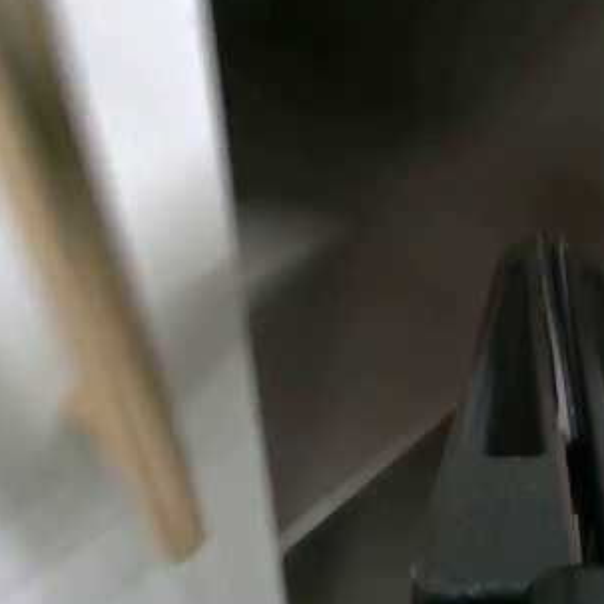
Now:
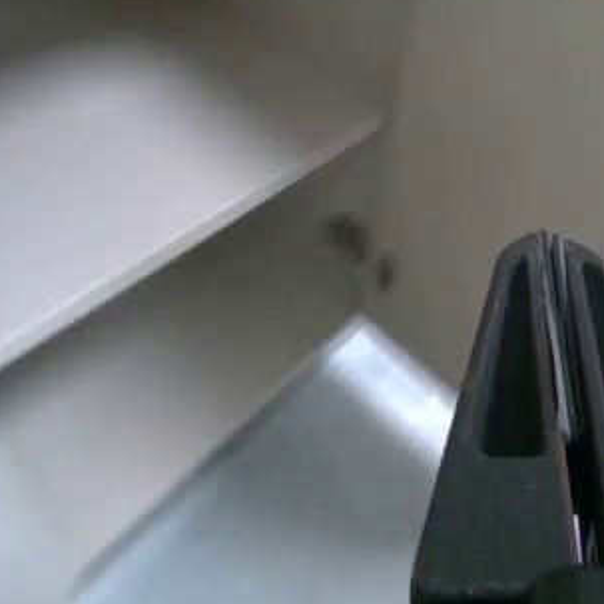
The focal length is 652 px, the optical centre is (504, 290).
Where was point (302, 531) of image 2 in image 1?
out of view
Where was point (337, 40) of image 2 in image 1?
out of view
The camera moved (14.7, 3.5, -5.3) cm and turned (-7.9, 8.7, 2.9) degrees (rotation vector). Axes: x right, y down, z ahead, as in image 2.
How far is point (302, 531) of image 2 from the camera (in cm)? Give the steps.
Same point in image 1: out of view, so can't triangulate
Depth ≈ 71.4 cm
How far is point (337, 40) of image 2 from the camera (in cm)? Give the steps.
Same point in image 1: out of view, so can't triangulate
Depth ≈ 57.1 cm
